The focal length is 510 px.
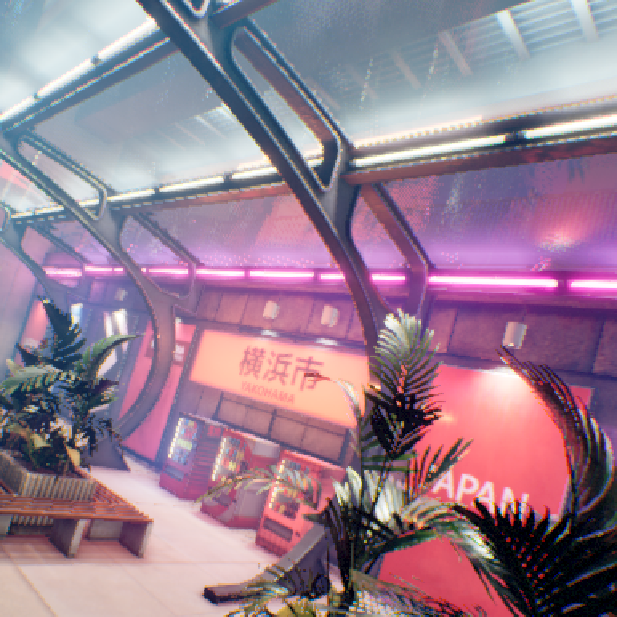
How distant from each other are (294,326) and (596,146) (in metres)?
8.13

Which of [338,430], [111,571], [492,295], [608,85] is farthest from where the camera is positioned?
[608,85]

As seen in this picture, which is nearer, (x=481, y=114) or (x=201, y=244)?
(x=481, y=114)

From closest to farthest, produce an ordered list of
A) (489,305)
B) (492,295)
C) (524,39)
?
(492,295), (489,305), (524,39)

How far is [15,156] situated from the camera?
10805 millimetres

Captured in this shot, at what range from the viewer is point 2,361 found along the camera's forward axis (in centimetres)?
2366

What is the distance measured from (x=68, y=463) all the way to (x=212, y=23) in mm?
6466

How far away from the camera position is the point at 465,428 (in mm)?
9636

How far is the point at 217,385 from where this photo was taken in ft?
45.2

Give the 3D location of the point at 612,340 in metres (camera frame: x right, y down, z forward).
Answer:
(4.72, 0.59, 8.94)

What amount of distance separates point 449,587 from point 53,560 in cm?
652

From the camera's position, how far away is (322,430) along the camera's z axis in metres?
11.5

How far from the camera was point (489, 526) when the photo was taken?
8.64 feet

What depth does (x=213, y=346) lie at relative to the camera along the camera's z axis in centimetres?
1437

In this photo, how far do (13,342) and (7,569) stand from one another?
71.5 ft

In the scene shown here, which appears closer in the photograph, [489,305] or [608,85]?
[489,305]

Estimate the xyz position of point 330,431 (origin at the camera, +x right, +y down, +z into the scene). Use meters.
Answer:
(0.44, 2.78, 11.34)

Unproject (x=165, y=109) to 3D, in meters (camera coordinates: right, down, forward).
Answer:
(-6.33, -8.50, 22.60)

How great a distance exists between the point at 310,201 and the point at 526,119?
8.84 ft

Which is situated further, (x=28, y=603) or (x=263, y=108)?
(x=263, y=108)

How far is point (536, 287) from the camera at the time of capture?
8.98m

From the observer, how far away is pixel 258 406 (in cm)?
1300

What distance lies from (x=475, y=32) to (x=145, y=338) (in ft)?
45.9
